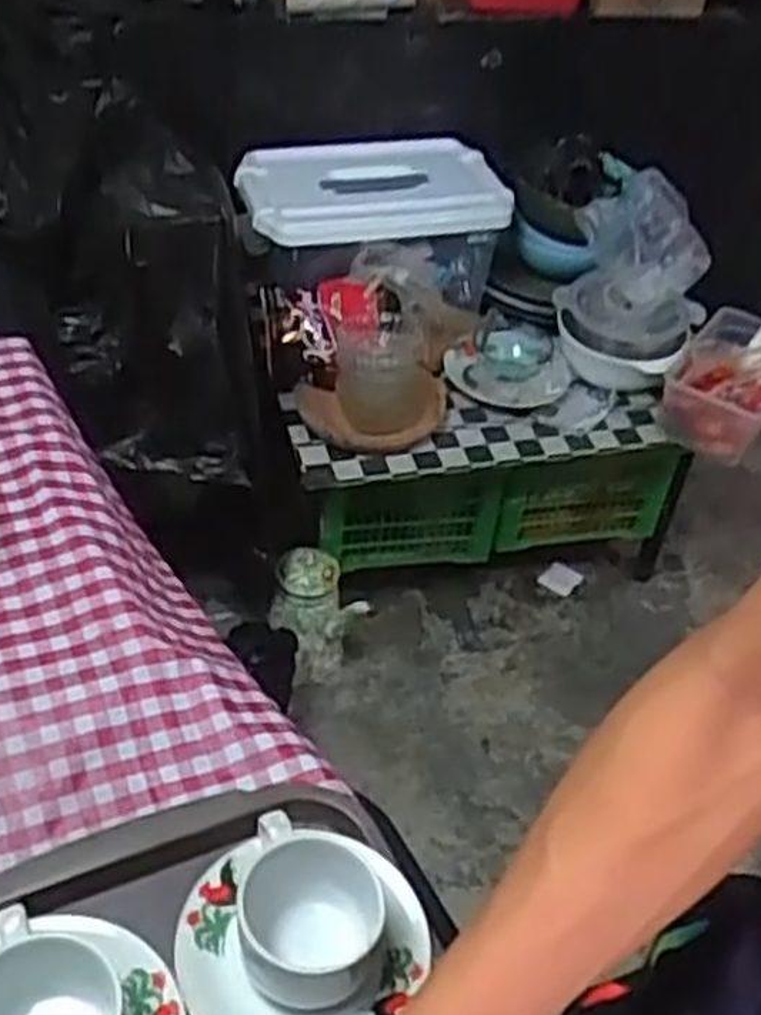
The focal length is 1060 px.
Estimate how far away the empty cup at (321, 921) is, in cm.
62.7
